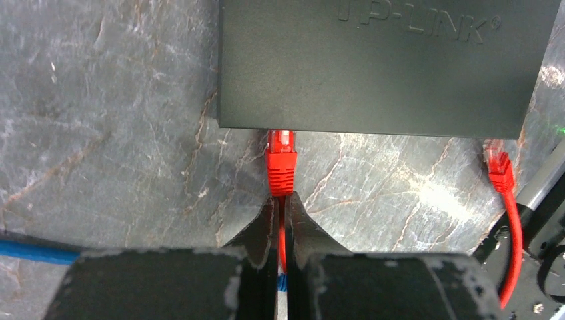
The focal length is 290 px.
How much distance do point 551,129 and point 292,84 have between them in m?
0.195

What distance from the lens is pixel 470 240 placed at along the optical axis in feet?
0.670

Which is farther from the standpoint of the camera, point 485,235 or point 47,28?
point 485,235

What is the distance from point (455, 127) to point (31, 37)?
18.8 centimetres

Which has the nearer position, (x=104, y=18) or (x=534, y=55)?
(x=104, y=18)

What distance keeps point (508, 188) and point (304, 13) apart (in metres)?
0.174

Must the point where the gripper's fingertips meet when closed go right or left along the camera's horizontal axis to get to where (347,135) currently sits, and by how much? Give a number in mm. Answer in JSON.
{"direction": "right", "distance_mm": 34}

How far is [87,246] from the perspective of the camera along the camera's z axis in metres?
0.133

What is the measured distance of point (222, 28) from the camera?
10.7 cm

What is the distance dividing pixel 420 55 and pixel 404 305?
127 mm

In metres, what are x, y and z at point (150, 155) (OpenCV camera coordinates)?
(-0.062, -0.003, 0.130)

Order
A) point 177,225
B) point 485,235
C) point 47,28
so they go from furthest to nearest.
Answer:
point 485,235, point 177,225, point 47,28

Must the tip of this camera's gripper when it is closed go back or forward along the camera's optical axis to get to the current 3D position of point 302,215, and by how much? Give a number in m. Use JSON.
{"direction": "back", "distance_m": 0.041}

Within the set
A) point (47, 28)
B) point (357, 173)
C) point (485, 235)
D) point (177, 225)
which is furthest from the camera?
point (485, 235)

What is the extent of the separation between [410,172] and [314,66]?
0.309ft

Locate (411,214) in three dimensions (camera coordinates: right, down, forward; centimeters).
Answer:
(7.9, 3.4, 18.2)

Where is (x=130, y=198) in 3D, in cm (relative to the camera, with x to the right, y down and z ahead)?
(-7.3, 1.7, 13.3)

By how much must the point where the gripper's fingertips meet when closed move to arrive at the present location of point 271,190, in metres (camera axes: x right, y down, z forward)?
(-0.005, -0.005, -0.013)

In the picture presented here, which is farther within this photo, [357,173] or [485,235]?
[485,235]

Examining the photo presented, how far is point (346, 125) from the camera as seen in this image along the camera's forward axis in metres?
0.131

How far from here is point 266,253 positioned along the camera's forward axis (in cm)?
7.4

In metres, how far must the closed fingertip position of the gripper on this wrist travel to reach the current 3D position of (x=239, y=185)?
0.023

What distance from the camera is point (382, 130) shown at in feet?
0.449

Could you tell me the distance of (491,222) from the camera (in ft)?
0.674

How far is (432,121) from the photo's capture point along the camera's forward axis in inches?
5.58

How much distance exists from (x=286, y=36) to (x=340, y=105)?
0.121ft

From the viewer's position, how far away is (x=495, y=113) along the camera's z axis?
0.491 feet
